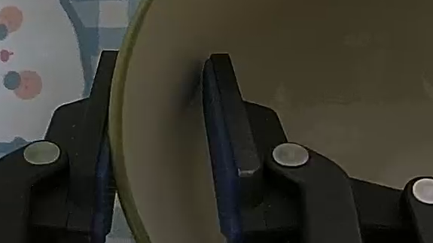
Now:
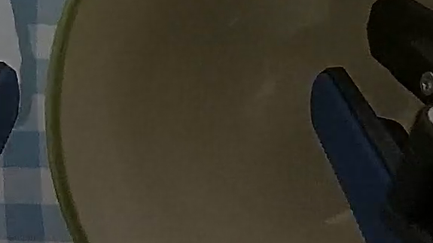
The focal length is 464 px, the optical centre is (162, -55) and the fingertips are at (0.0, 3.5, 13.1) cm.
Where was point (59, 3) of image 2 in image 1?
[118, 38]
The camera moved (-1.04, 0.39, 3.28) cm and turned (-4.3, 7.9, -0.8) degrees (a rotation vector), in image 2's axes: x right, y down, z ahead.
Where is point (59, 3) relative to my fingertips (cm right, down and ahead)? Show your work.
Same point in image 1: (118, 38)
Lens distortion: small
With the camera's turn undone = (118, 38) rotated by (4.3, -7.9, 0.8) degrees = (52, 3)
Disparity in x = 52 - 59 = -7 px, too small to triangulate
Depth ≈ 18.8 cm
Right of the camera = (x - centre x) · depth / focal length = (59 - 162) · 18.8 / 464 = -4.2 cm
Down from the camera = (y - centre y) · depth / focal length = (3 - (-55)) · 18.8 / 464 = 2.4 cm
Offset = (right, down, depth) - fingertips = (-4.2, 2.4, 18.8) - (0.0, 3.5, 13.1) = (-4.2, -1.1, 5.7) cm
Would closing now pinch that exact spot? no
